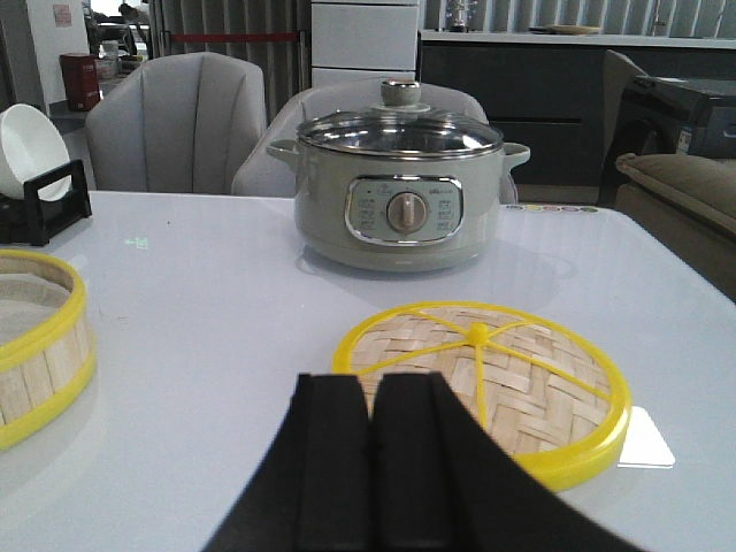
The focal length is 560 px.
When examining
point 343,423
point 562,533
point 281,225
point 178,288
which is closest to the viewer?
point 562,533

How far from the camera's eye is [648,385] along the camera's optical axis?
45.6cm

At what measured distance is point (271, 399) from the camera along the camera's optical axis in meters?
0.425

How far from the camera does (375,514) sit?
8.3 centimetres

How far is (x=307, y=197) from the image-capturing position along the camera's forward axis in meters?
0.621

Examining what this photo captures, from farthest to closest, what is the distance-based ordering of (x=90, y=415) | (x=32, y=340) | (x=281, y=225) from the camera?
(x=281, y=225), (x=90, y=415), (x=32, y=340)

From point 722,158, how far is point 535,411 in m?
1.637

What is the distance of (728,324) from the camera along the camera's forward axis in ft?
1.818

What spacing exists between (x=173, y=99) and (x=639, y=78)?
5.202ft

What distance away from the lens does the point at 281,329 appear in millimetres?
520

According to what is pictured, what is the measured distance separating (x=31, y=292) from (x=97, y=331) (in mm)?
62

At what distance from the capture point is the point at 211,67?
1.466 m

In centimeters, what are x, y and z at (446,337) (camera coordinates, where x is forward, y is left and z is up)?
(44.2, -6.4, -5.8)

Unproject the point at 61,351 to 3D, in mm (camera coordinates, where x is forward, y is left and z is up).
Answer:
(399, 212, -62)

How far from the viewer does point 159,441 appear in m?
0.381

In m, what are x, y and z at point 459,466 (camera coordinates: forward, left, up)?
(0.085, -0.014, -0.030)

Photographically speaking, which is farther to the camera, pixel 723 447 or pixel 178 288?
pixel 178 288

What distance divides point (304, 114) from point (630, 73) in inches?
67.20

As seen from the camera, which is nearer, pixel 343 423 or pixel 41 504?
pixel 343 423

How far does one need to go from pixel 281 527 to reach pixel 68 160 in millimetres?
778

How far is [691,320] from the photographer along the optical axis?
55.9 centimetres

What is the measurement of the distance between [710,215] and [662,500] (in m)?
1.113
